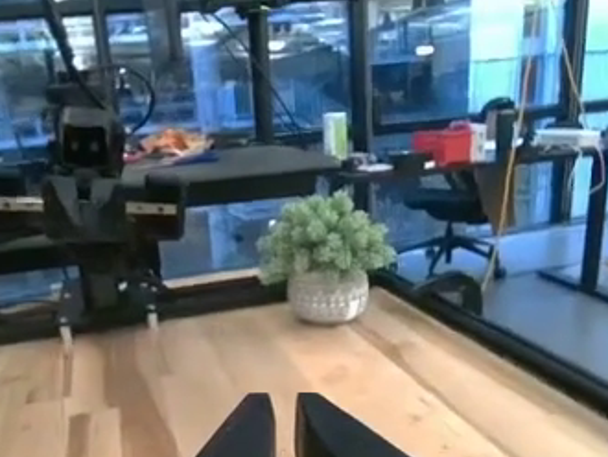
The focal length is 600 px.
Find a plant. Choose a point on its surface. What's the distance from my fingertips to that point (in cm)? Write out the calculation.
Where the fingertips would meet: pixel (293, 413), depth ≈ 10.9 cm
Plant: pixel (323, 238), depth ≈ 63.4 cm
Forward = object depth − fingertip depth = 63.4 − 10.9 = 52.5 cm
Right of the fingertips ≈ 8.3 cm
Down from the fingertips ≈ -9.5 cm
Distance = √(forward² + right² + down²) = √(52.5² + 8.3² + (-9.5)²) = 54.0 cm
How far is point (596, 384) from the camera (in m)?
0.468
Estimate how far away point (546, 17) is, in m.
3.666
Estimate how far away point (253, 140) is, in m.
1.539
